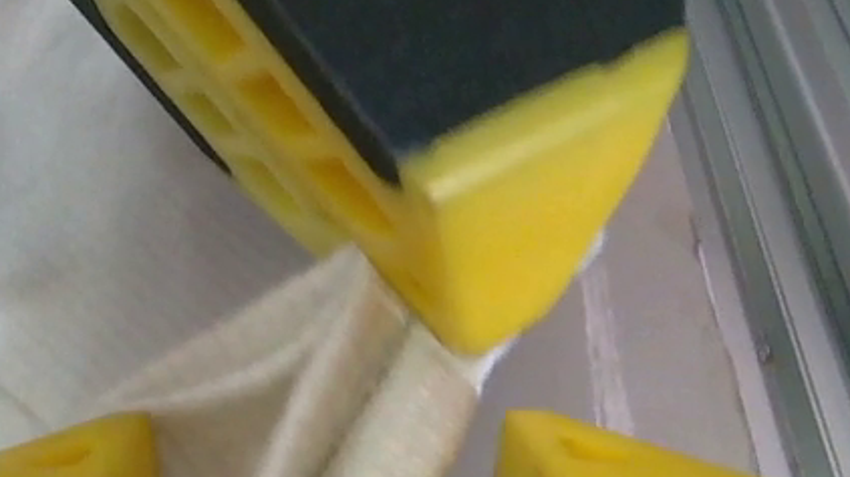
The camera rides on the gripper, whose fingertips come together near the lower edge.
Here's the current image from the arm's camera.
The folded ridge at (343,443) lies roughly 12 mm from the fingertips.
